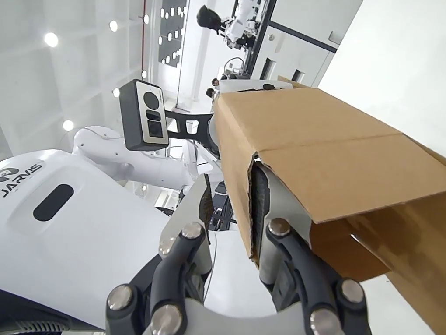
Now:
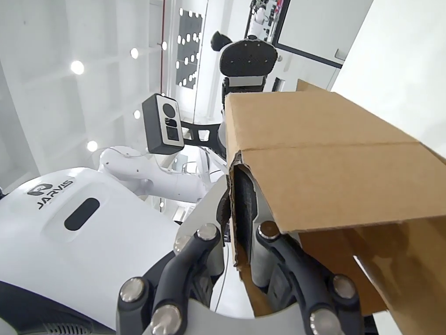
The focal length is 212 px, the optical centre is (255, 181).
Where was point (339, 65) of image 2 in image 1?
[334, 49]
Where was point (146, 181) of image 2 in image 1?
[126, 165]
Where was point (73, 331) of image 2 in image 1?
[50, 328]
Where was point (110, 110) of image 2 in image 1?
[87, 87]
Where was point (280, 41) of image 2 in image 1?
[272, 18]
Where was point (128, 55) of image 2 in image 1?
[106, 28]
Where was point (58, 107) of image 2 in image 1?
[30, 83]
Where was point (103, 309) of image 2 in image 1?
[80, 304]
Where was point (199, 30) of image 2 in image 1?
[184, 4]
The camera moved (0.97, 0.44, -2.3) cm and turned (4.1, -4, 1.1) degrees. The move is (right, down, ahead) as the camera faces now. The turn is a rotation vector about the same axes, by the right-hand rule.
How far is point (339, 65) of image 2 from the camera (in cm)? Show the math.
In image 1: (334, 49)
Lens distortion: small
Corrected for the turn = (334, 49) rotated by (-4.1, 4, -1.1) degrees = (345, 64)
Parallax in x = 345 − 339 = 6 px, too small to triangulate
Depth by eye ≈ 86.5 cm
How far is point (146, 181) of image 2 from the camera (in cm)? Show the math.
In image 1: (126, 165)
Lens distortion: small
Corrected for the turn = (126, 165) rotated by (-4.1, 4, -1.1) degrees = (146, 183)
Parallax in y = 183 − 181 = 2 px, too small to triangulate
Depth by eye ≈ 59.3 cm
